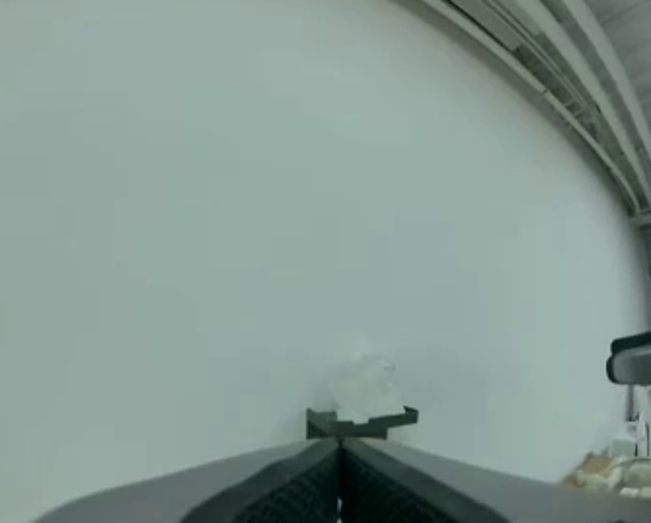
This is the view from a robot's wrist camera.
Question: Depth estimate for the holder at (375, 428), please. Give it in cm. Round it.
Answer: 38

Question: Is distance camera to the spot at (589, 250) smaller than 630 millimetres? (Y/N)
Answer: N

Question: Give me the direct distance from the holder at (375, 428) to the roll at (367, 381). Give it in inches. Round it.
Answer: 5

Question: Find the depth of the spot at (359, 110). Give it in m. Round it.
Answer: 0.67

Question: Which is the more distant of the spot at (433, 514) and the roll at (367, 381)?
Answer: roll at (367, 381)

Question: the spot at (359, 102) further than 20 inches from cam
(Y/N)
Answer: Y

